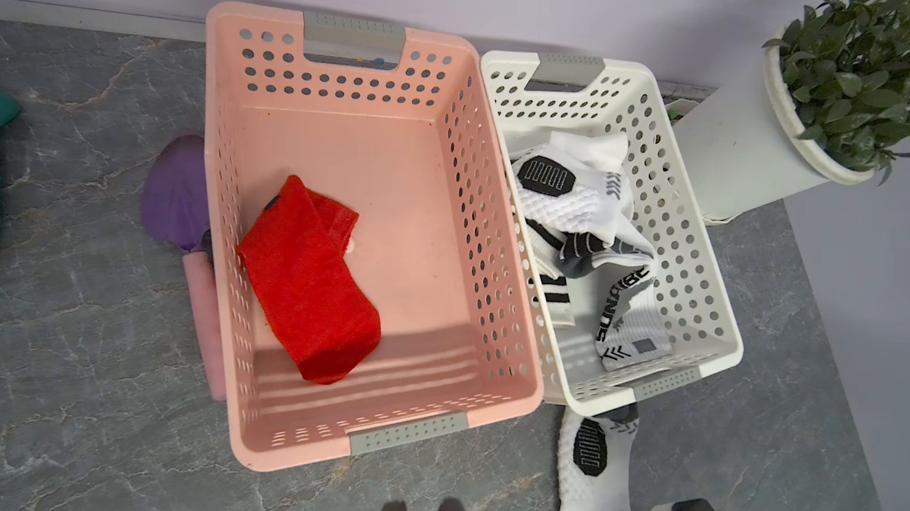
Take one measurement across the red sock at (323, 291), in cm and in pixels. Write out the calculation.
True size ≈ 14.2 cm
Edge pixels: (279, 193), (356, 364)
Size in pixels = √((356 - 279)² + (364 - 193)²) = 188 px
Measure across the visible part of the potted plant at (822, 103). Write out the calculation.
True size ≈ 15.1 cm
Edge pixels: (802, 17), (842, 183)
Size in pixels = √((842 - 802)² + (183 - 17)²) = 171 px
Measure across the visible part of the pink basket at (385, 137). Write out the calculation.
True size ≈ 29.9 cm
Edge pixels: (351, 20), (389, 446)
Size in pixels = √((389 - 351)² + (446 - 20)²) = 428 px
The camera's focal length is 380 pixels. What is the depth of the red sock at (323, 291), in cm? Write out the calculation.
Distance = focal length × true size / size in pixels = 380 × 14.2 / 188 = 28.7 cm
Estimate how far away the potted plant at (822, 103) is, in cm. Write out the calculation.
Distance = focal length × true size / size in pixels = 380 × 15.1 / 171 = 33.6 cm
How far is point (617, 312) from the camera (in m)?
0.388
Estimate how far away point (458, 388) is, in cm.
33.8
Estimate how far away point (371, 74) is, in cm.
33.2
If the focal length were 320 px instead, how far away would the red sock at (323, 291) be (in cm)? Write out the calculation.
Distance = focal length × true size / size in pixels = 320 × 14.2 / 188 = 24.2 cm
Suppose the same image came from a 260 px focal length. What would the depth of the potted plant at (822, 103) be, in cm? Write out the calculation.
Distance = focal length × true size / size in pixels = 260 × 15.1 / 171 = 23.0 cm
